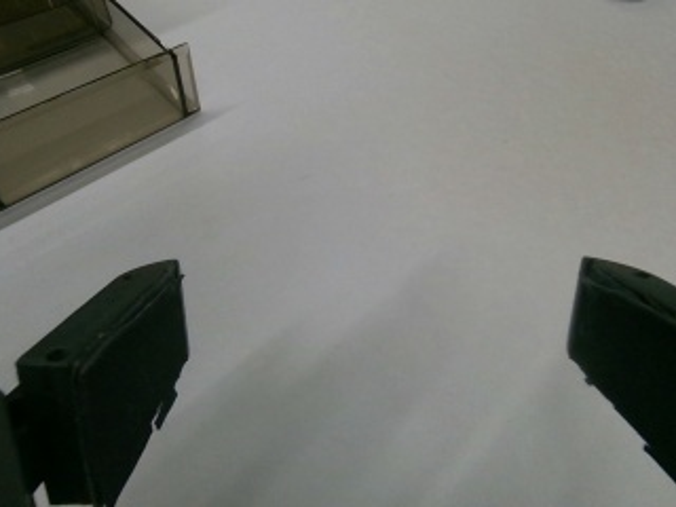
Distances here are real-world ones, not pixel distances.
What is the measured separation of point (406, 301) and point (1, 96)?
7.13 inches

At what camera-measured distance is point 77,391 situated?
0.195 feet

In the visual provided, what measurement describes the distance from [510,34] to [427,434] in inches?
8.13

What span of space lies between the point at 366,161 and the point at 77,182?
0.11 metres

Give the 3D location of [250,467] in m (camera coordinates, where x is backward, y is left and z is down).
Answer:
(-0.118, 0.023, 0.056)

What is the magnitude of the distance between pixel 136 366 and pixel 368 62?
0.602 ft

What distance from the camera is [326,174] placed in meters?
0.17

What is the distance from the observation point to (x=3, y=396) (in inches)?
2.39

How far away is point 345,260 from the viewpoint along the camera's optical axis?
0.15 metres

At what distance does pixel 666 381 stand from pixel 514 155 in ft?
0.44

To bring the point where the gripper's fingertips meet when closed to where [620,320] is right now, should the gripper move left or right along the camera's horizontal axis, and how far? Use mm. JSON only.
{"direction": "right", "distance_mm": 40}

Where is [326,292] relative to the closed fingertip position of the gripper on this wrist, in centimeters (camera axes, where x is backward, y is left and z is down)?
(-3.4, 1.1, 0.5)

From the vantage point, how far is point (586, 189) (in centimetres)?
18.1

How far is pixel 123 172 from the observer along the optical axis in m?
0.17

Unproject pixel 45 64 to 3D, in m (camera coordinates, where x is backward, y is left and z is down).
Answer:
(-0.194, 0.126, -0.082)

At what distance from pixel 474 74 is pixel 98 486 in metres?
0.21

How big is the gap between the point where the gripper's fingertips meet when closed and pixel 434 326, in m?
0.04

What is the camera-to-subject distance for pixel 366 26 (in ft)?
0.76

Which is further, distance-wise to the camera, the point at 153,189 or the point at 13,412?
the point at 153,189

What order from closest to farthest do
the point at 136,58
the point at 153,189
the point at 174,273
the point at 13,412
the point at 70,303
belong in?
the point at 13,412
the point at 174,273
the point at 70,303
the point at 153,189
the point at 136,58

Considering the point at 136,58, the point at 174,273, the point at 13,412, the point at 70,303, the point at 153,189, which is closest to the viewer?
the point at 13,412

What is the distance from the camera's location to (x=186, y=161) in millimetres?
173

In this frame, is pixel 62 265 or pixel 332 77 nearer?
pixel 62 265

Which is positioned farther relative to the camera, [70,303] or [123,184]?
[123,184]

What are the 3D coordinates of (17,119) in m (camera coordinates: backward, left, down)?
(-0.135, 0.096, -0.040)

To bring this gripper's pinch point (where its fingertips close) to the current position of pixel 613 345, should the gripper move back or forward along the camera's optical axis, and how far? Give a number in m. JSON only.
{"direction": "back", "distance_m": 0.035}

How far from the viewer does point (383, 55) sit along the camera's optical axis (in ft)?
0.72
